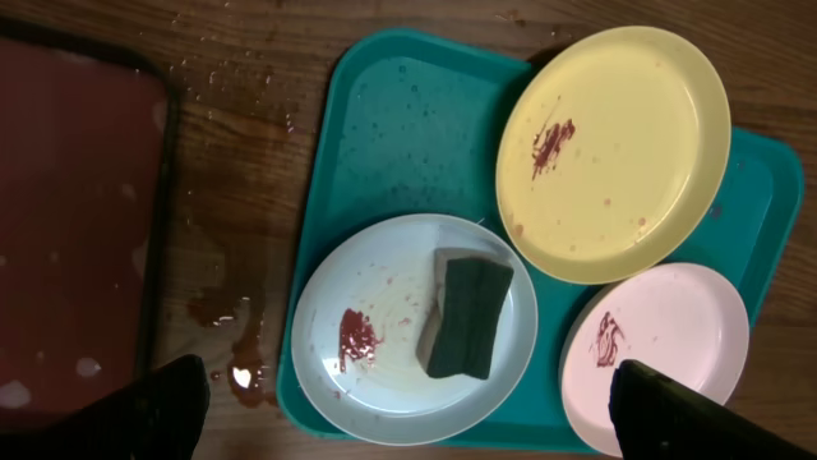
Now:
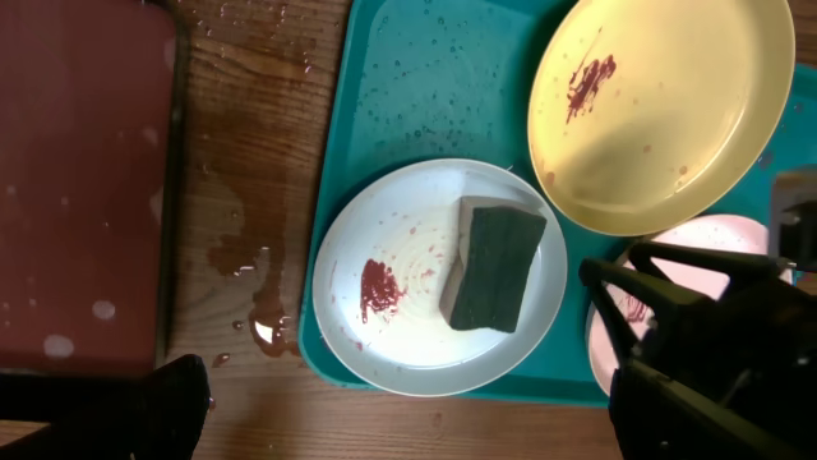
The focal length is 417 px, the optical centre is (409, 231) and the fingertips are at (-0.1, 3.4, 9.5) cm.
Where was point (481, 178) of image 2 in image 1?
[454, 231]
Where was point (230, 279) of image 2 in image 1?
[209, 330]
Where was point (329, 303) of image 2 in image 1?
[308, 352]
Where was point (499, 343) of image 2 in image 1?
[475, 389]
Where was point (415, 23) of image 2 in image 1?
[391, 90]
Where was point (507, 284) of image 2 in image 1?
[479, 331]
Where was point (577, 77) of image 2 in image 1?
[540, 138]
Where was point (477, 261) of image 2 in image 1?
[452, 309]
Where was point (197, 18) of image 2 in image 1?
[187, 85]
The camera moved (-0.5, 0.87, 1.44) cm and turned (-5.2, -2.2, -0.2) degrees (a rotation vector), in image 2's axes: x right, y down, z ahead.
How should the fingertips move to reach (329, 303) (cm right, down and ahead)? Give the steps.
Same point in image 1: (308, 352)
Lens distortion: small
Corrected for the turn = (308, 352) rotated by (5.2, 2.2, 0.2) degrees = (326, 311)
Shift in y = 311 - 303 = 8 px, too small to triangulate
Estimated depth ≈ 30.2 cm
Right of the camera = (x - centre x) · depth / focal length = (329 - 409) · 30.2 / 417 = -5.8 cm
Down from the camera = (y - centre y) · depth / focal length = (303 - 231) · 30.2 / 417 = 5.2 cm
Offset = (right, down, depth) - fingertips = (-5.8, 5.2, 30.2) - (-0.1, 3.4, 9.5) = (-5.7, 1.8, 20.7) cm
Is that point where the fingertips would close? no
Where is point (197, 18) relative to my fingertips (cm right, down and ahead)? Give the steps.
Same point in image 1: (187, 85)
Lens distortion: small
Corrected for the turn = (187, 85) rotated by (5.2, 2.2, 0.2) degrees = (200, 44)
Shift in y = 44 - 18 = 26 px
Pixels from centre = 44 - 231 = -187 px
Depth = (focal length · move down - pixels from centre · move ahead) / shift = (417 · 0.87 - (-187) · 1.44) / 26 = (362.79 - (-269.28)) / 26 = 632.07 / 26 = 24.3 cm
Right of the camera ≈ -12.5 cm
Down from the camera ≈ -12.6 cm
Offset = (right, down, depth) - fingertips = (-12.5, -12.6, 24.3) - (-0.1, 3.4, 9.5) = (-12.4, -16.0, 14.8) cm
Is that point where the fingertips would close? no
